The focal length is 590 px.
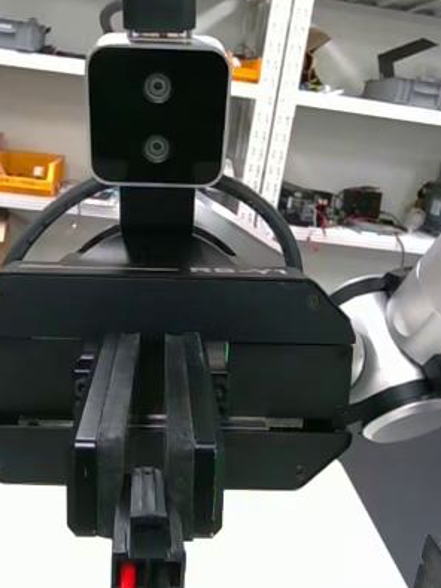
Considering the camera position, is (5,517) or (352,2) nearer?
(5,517)

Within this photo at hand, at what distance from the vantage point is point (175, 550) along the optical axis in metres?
0.101

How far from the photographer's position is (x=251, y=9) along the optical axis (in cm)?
295.6

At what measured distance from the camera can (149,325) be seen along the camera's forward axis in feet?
0.552

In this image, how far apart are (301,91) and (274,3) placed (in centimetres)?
40.7

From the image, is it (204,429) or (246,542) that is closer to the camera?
(204,429)

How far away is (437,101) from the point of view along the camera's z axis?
280.4 cm

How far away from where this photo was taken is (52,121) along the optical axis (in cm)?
292.5

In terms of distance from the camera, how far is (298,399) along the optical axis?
176 millimetres

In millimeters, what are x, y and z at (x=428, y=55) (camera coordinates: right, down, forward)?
(1079, -1244, 3126)

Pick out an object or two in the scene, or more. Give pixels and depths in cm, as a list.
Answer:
- plug [149, 550]: 10.0 cm

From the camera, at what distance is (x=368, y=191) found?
10.656 feet

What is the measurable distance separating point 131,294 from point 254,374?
0.141ft

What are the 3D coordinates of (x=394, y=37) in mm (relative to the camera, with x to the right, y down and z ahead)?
(890, -1321, 3075)

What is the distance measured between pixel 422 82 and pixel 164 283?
2946mm

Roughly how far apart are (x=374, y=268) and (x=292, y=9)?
141.0 cm

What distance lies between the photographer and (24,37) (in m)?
2.376
